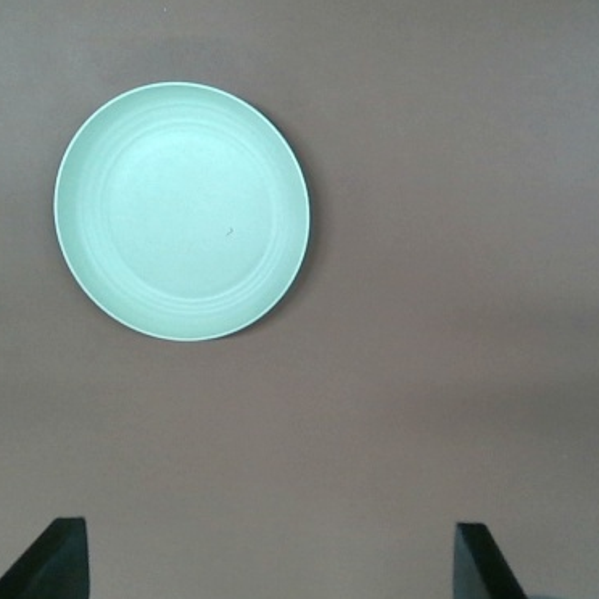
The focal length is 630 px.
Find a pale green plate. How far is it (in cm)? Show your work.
Position in the image: (182, 208)
Opposite edges: (181, 82), (181, 340)
Span in the image = 340 - 82 = 258 px
Physical span ≈ 22.7 cm
Distance from the camera = focal length · physical span / span in the image = 630 · 22.7 / 258 = 55.4 cm
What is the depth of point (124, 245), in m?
0.571
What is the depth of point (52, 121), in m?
0.559
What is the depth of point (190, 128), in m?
0.549
